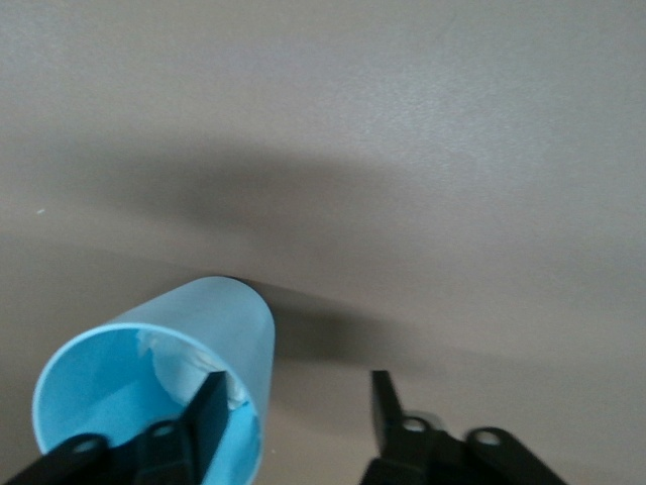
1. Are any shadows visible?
Yes, there are dark, soft shadows on the surface.
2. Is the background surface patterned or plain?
Plain, with a slight sheen
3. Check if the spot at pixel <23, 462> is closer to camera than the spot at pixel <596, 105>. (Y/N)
N
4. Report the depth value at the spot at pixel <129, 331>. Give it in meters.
0.18 m
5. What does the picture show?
A light blue cup with something whitish inside lies on its side on a plain greyish-brown surface, with two black gripper fingers at the bottom edge.
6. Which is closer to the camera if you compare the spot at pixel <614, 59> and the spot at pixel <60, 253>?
the spot at pixel <614, 59>
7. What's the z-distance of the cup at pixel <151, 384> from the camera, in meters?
0.18 m
